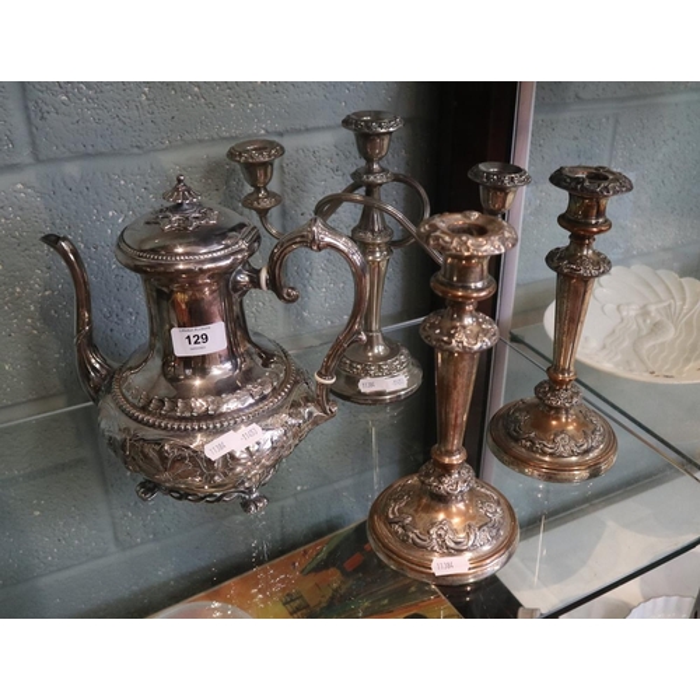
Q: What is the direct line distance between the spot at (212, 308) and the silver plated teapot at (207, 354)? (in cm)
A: 3.7
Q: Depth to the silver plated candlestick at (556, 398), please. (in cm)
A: 99.6
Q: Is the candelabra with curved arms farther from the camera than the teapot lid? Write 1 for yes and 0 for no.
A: 1
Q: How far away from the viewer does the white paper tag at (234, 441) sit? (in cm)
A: 89.0
